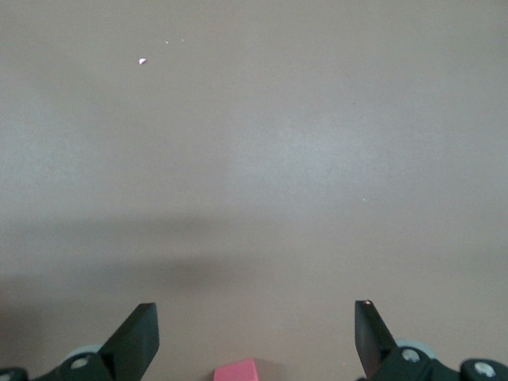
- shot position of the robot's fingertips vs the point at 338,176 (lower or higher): lower
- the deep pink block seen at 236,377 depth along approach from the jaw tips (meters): 0.282
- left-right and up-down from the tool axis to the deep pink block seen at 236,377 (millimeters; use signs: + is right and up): (-48, -248)
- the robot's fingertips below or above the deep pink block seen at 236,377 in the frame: above
